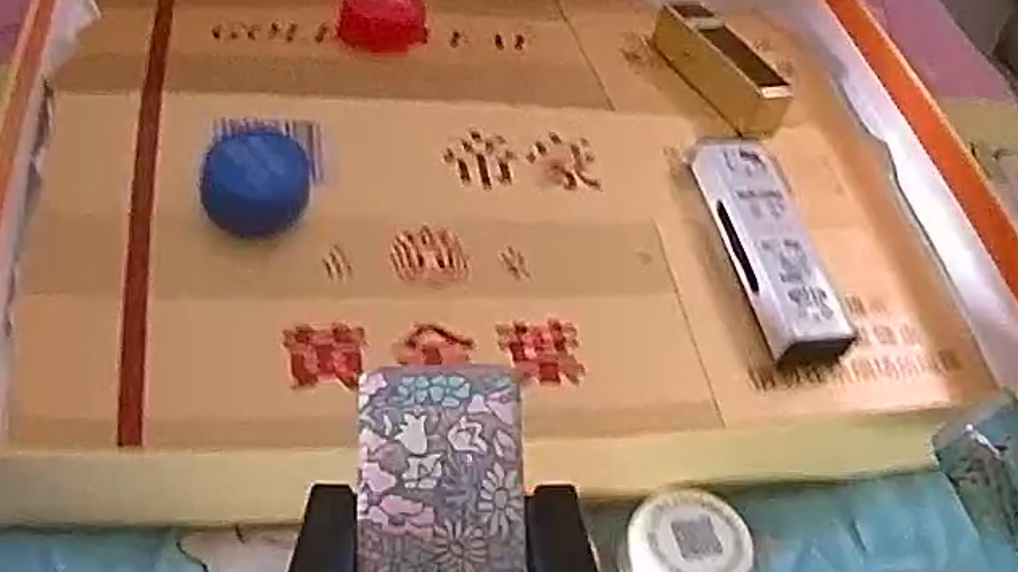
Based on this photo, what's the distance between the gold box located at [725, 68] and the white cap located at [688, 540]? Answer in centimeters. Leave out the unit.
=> 18.2
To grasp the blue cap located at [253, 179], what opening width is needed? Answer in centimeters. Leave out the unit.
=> 3.0
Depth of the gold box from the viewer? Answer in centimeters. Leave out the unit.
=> 33.3
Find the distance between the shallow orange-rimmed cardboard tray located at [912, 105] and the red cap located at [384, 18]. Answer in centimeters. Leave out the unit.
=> 19.2
